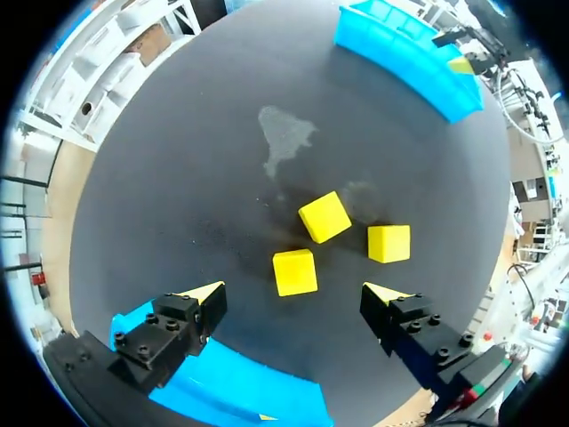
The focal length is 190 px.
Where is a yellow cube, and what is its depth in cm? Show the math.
Position in the image: (324, 217)
Endpoints: (307, 227), (343, 208)
Apparent size = √((343 - 307)² + (227 - 208)²) = 41 px
True size ≈ 3.1 cm
Distance = focal length × true size / apparent size = 190 × 3.1 / 41 = 14.4 cm
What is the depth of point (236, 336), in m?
0.16
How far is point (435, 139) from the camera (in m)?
0.18
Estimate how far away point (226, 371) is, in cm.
12.2
